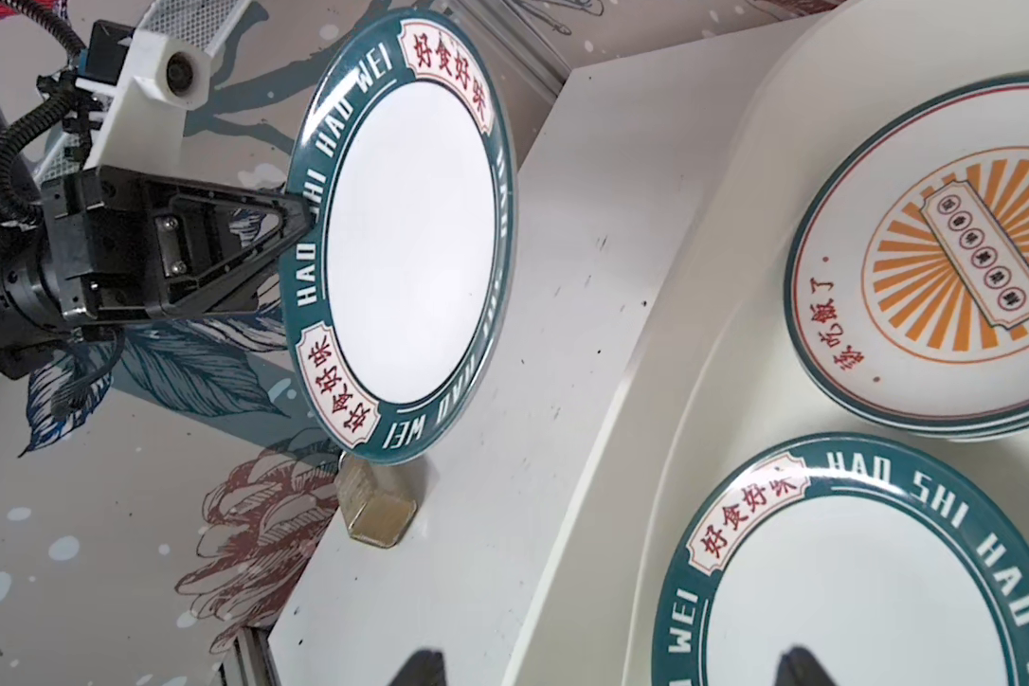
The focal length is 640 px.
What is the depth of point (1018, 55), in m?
0.328
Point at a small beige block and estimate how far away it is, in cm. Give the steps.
Location: (369, 486)
Opposite edges: (336, 492), (413, 515)
Size in the image = √((413 - 336)² + (515 - 492)²) = 80 px
Real size ≈ 7.6 cm
Depth = focal length × real size / size in the image = 640 × 7.6 / 80 = 60.8 cm
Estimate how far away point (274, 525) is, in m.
0.744
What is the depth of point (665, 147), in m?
0.577
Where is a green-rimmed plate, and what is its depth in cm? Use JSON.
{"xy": [394, 281], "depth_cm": 29.2}
